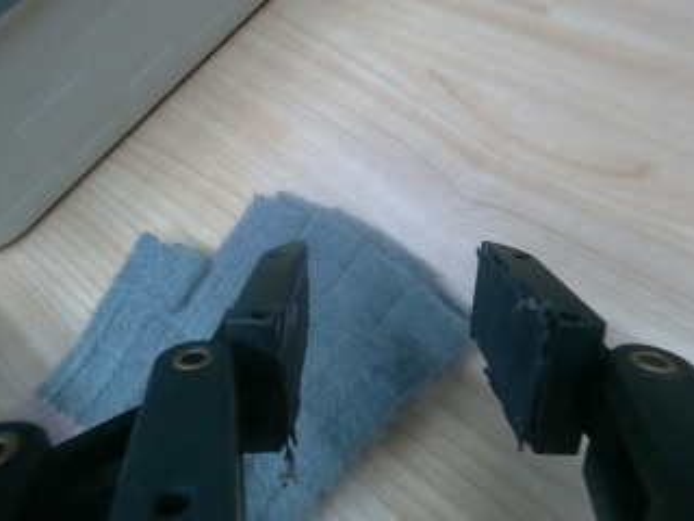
Q: How far off is the grey knit seen at x=343, y=326 from whoever took this picture? In cm, please.
A: 16.2
Q: Along the viewing direction, how far away is the spot at pixel x=9, y=415? In cm, please.
A: 17.4
Q: In terms of distance to the camera, which is greater: the spot at pixel x=3, y=285 or the spot at pixel x=608, y=211?
A: spot at pixel x=3, y=285
Q: Tell me which of the spot at pixel x=408, y=387 and the bin seen at x=27, y=131 is more distant from the lens.
A: bin seen at x=27, y=131
Q: From this vantage point, how far off is the spot at pixel x=391, y=100? In cm, please.
A: 20.8
Q: the depth at the spot at pixel x=389, y=135? In cm, please.
A: 20.0
Q: Depth reading at the spot at pixel x=150, y=255? In cm, please.
A: 18.5
